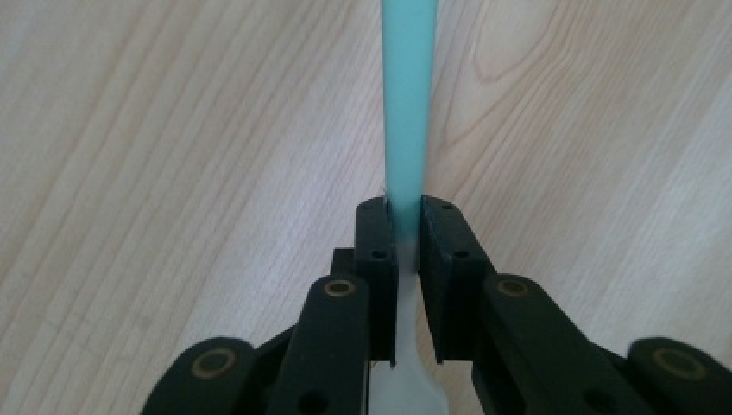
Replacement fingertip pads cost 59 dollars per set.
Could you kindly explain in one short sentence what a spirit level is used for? A spirit level is used to check whether a surface is perfectly horizontal or vertical.
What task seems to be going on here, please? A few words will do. Gripping a long, thin utensil-like object
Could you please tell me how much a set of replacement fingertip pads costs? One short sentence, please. A set of replacement fingertip pads costs 59 dollars.
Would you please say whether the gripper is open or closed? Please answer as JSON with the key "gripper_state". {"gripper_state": "closed"}
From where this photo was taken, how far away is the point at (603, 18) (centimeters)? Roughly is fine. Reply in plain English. Depth: 14 cm.
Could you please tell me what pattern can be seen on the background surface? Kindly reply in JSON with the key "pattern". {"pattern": "wood grain"}
